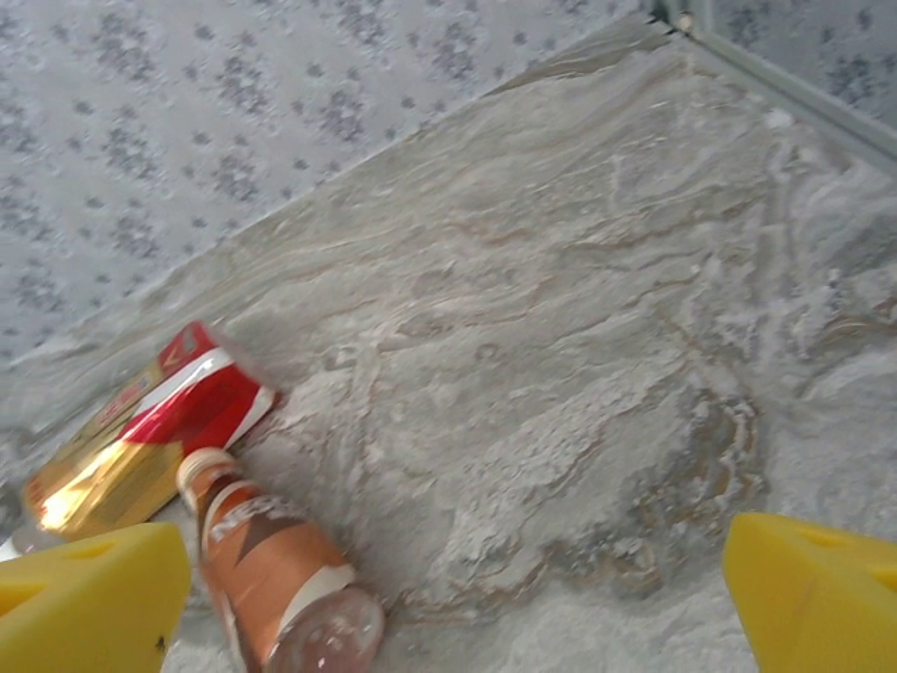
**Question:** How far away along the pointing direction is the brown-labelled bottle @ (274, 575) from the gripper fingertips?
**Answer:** I'd say 8.8 cm.

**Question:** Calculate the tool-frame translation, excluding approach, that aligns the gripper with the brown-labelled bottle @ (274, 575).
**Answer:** Shift 7.2 cm left and 10.8 cm down.

